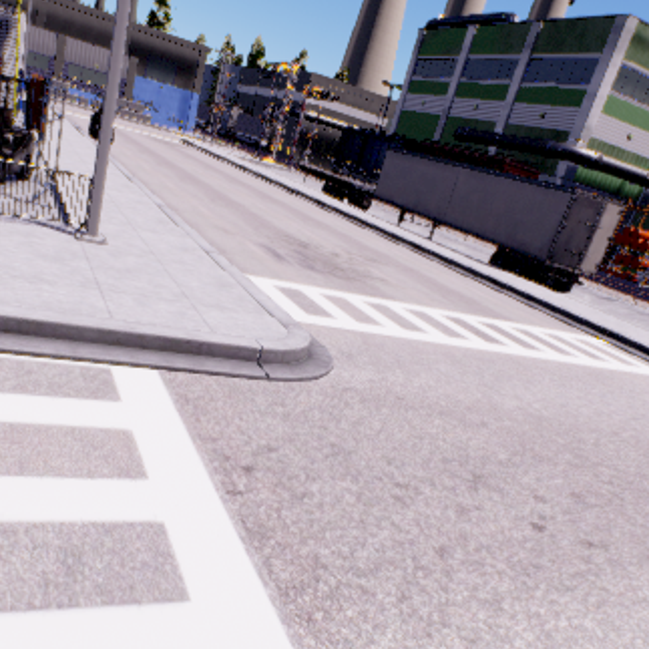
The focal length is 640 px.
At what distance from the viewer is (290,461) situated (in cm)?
587

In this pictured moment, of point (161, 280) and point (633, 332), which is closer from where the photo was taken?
point (161, 280)

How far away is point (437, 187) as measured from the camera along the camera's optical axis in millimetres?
33319

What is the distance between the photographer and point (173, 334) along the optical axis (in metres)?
7.51

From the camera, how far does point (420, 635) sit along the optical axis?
157 inches

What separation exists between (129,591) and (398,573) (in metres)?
2.00

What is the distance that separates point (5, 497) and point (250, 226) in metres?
16.9

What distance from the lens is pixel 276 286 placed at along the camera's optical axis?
13.1 m

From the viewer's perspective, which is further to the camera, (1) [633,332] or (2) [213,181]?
(2) [213,181]

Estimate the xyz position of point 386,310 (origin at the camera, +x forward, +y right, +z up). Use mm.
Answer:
(13848, 1278, 220)

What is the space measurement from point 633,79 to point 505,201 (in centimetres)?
2502

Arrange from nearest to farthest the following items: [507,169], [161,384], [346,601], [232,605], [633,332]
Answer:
[232,605] < [346,601] < [161,384] < [633,332] < [507,169]

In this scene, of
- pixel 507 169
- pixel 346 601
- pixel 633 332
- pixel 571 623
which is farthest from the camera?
pixel 507 169

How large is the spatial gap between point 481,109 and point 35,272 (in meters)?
53.1

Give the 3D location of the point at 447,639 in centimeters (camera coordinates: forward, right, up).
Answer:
(402, 80, -208)

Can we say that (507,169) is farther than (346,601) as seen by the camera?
Yes

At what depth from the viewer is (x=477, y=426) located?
8273 millimetres

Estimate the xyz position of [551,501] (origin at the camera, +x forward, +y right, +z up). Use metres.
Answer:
(6.66, 2.37, -1.88)

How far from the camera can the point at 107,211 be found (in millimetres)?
14275

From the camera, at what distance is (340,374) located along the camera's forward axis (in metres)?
8.78

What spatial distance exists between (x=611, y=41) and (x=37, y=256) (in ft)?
150

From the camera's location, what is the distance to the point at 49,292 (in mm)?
7804

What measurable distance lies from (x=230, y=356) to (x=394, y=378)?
2624mm
